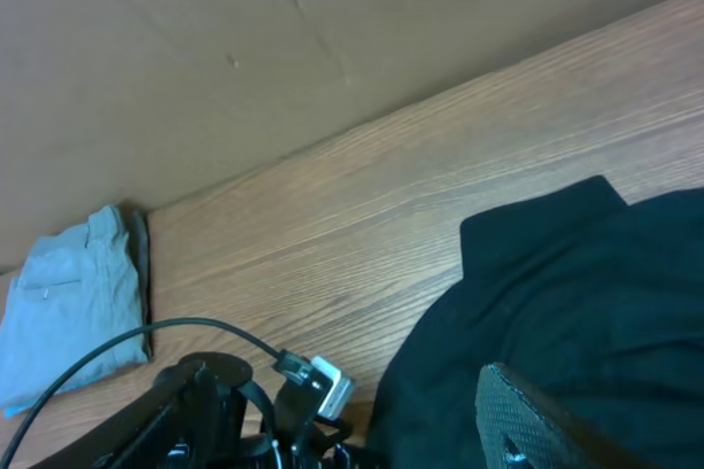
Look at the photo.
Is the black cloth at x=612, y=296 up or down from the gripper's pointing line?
Down.

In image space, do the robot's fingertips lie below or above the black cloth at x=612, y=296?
Below.

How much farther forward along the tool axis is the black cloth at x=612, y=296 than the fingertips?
275 mm.

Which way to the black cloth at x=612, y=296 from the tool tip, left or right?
Right.

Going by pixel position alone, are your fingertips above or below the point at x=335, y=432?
Above.

